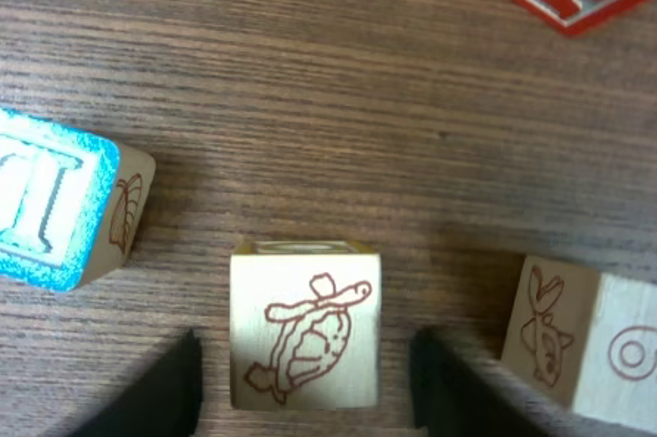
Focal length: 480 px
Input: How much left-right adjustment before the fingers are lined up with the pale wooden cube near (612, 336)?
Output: 2.4 in to the right
